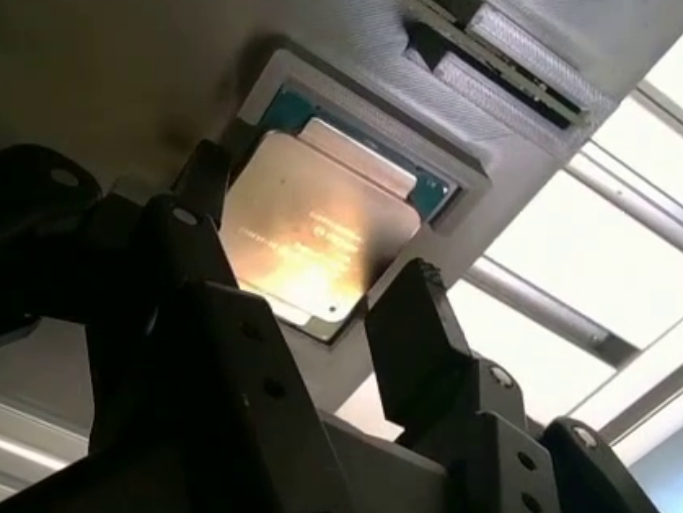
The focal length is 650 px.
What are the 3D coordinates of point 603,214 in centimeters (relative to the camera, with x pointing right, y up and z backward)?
(7.0, 1.1, -17.9)

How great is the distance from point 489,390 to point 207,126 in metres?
0.09

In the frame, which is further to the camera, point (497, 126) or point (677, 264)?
point (677, 264)

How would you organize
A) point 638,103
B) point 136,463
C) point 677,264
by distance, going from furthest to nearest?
1. point 677,264
2. point 638,103
3. point 136,463

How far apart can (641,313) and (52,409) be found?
0.18m

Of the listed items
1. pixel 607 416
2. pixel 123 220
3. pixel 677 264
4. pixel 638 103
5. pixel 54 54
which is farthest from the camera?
pixel 607 416

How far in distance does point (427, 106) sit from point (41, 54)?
0.285 feet

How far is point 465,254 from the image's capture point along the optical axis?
0.17 m

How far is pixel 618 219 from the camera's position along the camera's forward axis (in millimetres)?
180

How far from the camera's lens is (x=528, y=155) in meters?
0.16

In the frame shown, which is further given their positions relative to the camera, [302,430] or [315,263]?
[315,263]

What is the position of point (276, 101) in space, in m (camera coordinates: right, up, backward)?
(-0.014, 0.033, -0.135)

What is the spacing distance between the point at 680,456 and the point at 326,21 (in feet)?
0.66

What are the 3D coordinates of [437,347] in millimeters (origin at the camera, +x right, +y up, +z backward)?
(18, -18, -127)

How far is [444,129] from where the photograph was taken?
153 millimetres

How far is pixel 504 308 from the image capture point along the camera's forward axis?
19.2 cm

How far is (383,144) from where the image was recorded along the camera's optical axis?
0.15 m

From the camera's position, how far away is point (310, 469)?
7.0 centimetres

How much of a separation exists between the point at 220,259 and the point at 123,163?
0.06m

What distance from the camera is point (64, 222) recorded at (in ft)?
0.32

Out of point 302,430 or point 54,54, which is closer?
point 302,430

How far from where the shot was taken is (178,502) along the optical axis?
69 millimetres

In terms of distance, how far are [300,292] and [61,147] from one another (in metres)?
0.07
